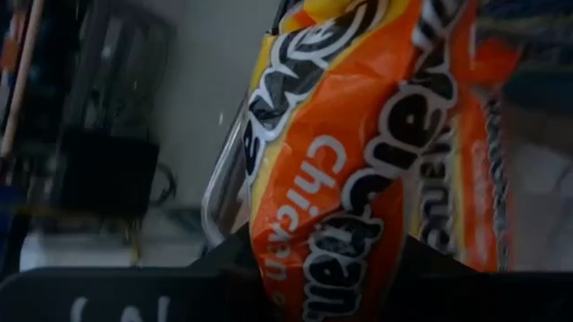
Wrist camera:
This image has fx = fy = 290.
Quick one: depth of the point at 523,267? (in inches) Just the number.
6.1
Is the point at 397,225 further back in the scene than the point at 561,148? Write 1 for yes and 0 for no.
0
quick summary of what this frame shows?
A blurry wrist-cam view of an orange snack packet with the word Chicken on it close to the dark gripper, with a similar packet behind it and a dim, cluttered background.
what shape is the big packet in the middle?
It's an elongated, puffy pouch, roughly rectangular.
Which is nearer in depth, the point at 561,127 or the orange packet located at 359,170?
orange packet located at 359,170
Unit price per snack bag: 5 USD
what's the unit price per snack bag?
5 USD
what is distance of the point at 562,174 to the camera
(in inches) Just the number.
6.0
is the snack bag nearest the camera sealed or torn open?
I can't tell for sure, since its ends are out of frame or hidden, but no tear is visible on the part in view.
